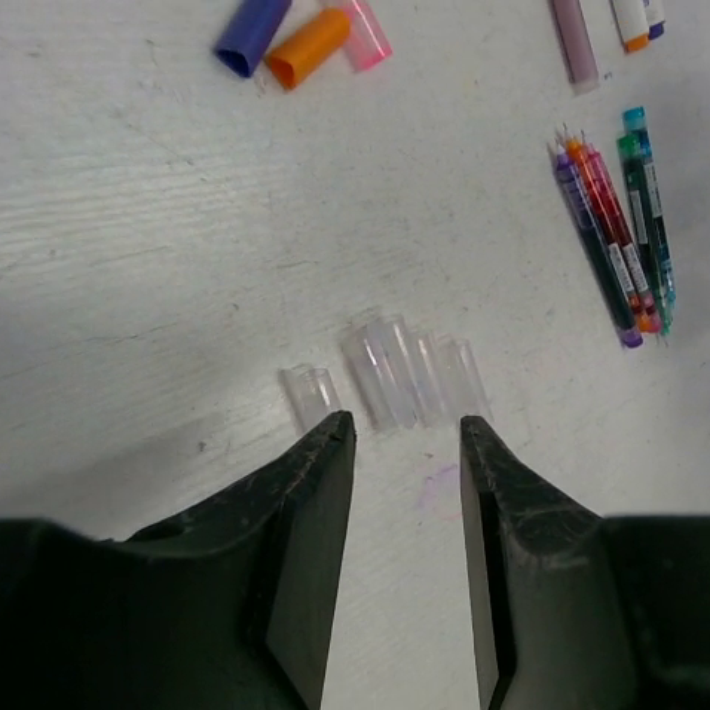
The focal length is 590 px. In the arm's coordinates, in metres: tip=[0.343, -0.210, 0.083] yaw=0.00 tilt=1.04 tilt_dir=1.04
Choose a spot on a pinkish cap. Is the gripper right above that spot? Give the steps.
Pinkish cap: at (367, 48)
Where the gripper would land: (285, 404)
Error right in the picture ≈ 0.029 m
Error up in the picture ≈ 0.126 m
Picture right, in the arm's axes = (cos(yaw), sin(yaw)) = (cos(0.00), sin(0.00)) = (1.000, 0.000)
Picture up, in the arm's axes = (-sin(yaw), cos(yaw)) = (0.000, 1.000)
Move = error right × picture right + error up × picture up = 0.029 × (1.000, 0.000) + 0.126 × (0.000, 1.000) = (0.029, 0.126) m
Target = tip + move = (0.343, -0.210) + (0.029, 0.126) = (0.372, -0.084) m
Distance to move = √(0.029² + 0.126²) = 0.129 m
Lined up (within 0.02 m)? 0.129 ≥ 0.02, so no
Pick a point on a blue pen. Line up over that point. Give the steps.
Blue pen: at (634, 119)
Where the gripper would land: (285, 404)
Error right in the picture ≈ 0.196 m
Error up in the picture ≈ 0.138 m
Picture right, in the arm's axes = (cos(yaw), sin(yaw)) = (cos(0.00), sin(0.00)) = (1.000, 0.000)
Picture up, in the arm's axes = (-sin(yaw), cos(yaw)) = (0.000, 1.000)
Move = error right × picture right + error up × picture up = 0.196 × (1.000, 0.000) + 0.138 × (0.000, 1.000) = (0.196, 0.138) m
Target = tip + move = (0.343, -0.210) + (0.196, 0.138) = (0.539, -0.072) m
Distance to move = √(0.196² + 0.138²) = 0.240 m
Lined up before the move (within 0.02 m)? 0.240 ≥ 0.02, so no
